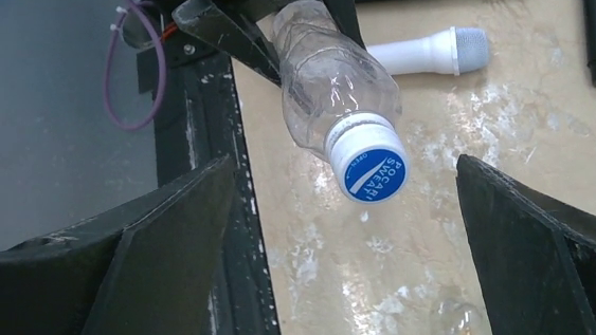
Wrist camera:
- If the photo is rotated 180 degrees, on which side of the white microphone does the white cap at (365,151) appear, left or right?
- Right
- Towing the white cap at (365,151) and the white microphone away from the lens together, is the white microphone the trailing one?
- No
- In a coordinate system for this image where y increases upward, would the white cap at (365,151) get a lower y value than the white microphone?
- Yes
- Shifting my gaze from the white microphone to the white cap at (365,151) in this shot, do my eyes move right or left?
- Left
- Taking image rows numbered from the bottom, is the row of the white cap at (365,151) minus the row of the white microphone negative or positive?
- Negative
